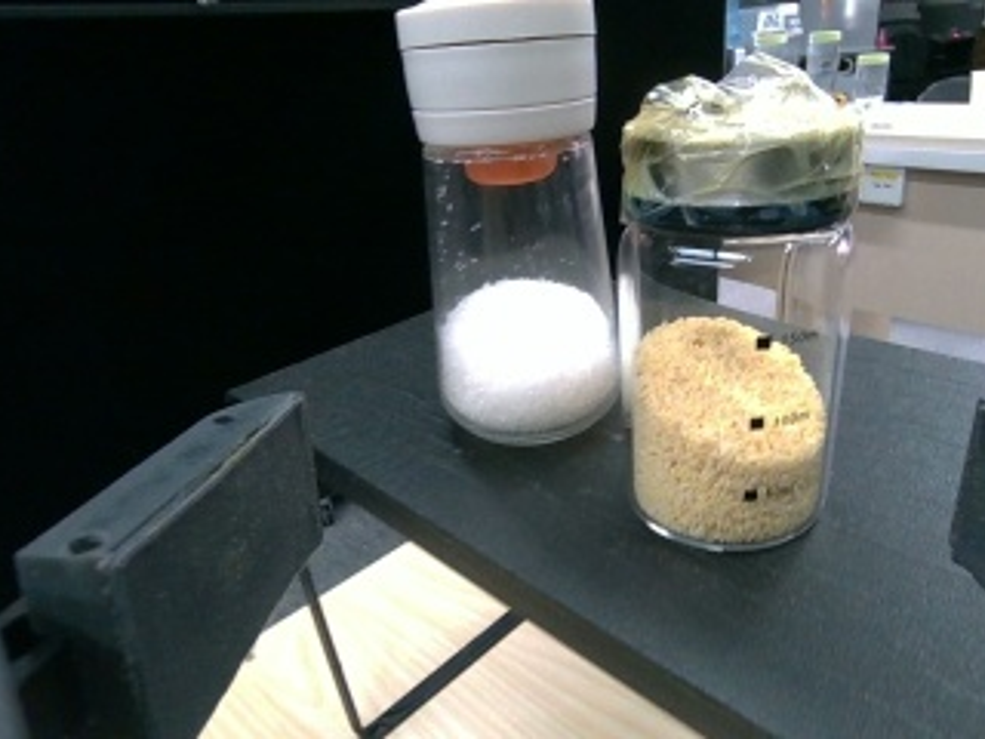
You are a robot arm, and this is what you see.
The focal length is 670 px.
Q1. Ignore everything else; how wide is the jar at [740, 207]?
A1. 0.053 m

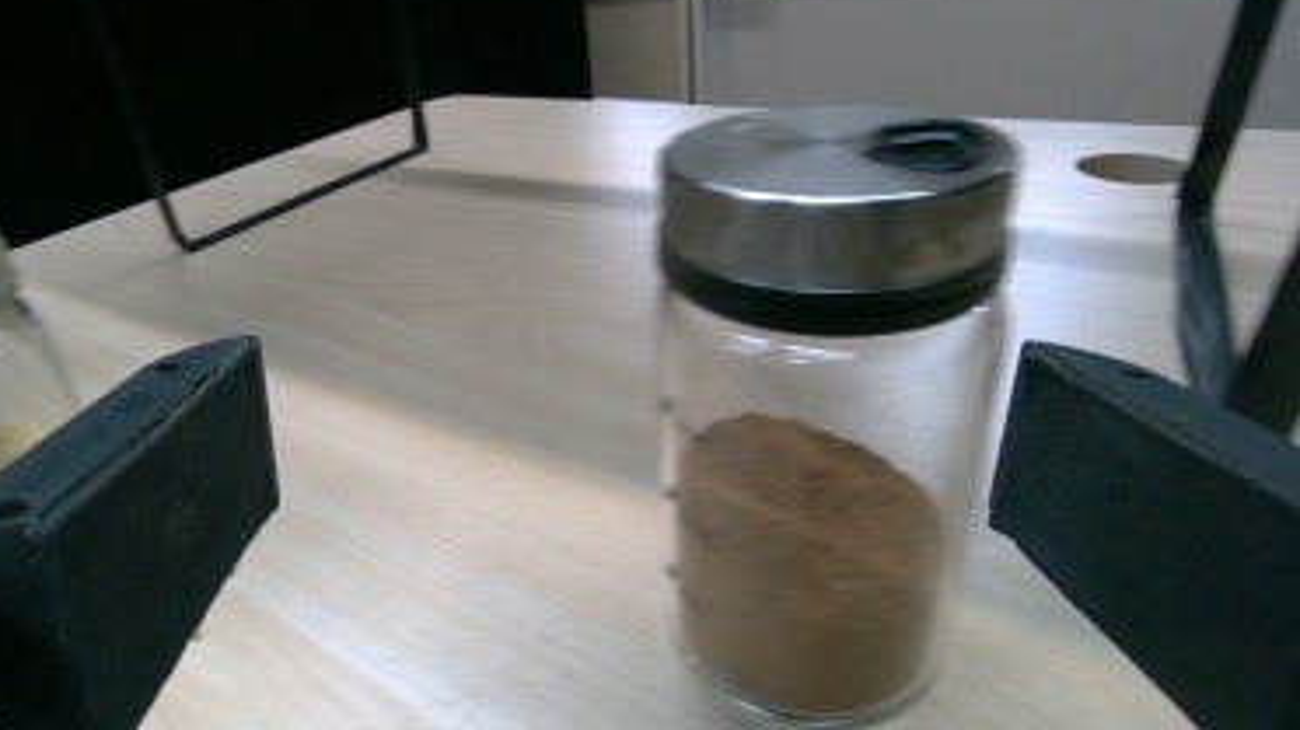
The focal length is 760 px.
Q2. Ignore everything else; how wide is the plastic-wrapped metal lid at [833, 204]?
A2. 0.049 m

